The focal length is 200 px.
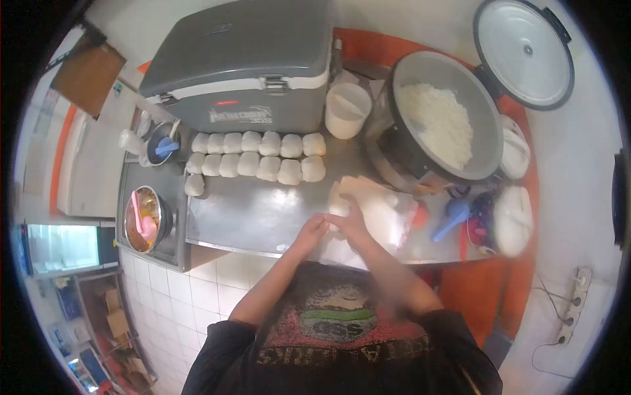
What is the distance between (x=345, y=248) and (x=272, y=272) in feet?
0.894

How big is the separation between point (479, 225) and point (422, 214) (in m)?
0.249

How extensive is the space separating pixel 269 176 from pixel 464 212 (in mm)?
746

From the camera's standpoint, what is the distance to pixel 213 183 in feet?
2.145

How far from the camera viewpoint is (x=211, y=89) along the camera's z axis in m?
0.348

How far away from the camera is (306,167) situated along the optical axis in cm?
64.5

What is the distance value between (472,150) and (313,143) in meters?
0.528

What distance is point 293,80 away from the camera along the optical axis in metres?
0.339

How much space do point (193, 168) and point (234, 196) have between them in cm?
21.7

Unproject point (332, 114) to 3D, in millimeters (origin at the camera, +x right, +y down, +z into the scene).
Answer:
(32, -243, 547)

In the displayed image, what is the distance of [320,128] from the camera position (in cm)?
65.6

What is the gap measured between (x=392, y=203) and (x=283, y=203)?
1.196ft

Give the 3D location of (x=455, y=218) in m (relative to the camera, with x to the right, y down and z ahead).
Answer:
(0.520, 0.076, 0.658)

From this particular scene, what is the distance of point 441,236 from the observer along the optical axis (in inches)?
26.06

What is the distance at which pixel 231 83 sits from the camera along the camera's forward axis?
13.45 inches

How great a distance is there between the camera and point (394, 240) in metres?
0.634

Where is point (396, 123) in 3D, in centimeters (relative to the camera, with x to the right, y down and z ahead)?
(15.6, -15.7, 38.0)

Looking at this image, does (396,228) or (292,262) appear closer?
(292,262)

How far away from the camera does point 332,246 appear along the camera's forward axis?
621mm
